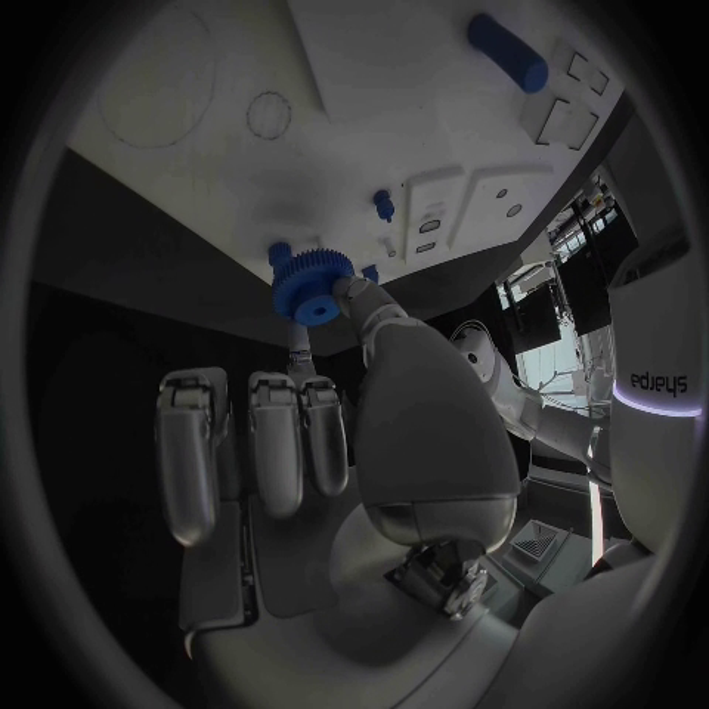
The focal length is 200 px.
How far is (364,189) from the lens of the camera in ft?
0.439

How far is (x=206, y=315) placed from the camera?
223 mm

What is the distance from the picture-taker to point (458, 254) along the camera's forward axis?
264mm

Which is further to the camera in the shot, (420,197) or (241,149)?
(420,197)

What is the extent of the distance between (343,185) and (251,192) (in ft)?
0.214

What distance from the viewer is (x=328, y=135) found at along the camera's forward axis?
88 millimetres

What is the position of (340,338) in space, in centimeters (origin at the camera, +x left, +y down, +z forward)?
(2.4, -3.4, 55.8)

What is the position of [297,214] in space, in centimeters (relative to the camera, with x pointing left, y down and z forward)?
(4.1, -8.8, 13.9)

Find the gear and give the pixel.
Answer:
[307,285]

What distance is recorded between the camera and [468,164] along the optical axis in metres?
0.119

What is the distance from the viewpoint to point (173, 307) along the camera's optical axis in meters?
0.179

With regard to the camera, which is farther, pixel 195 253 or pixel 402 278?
pixel 402 278

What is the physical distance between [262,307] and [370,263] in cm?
15.7

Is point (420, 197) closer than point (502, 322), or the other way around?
point (420, 197)

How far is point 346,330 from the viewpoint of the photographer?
50.1 cm

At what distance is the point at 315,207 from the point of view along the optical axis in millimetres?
138

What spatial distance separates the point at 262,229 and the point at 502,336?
5.605 feet

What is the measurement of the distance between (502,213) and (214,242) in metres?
0.303
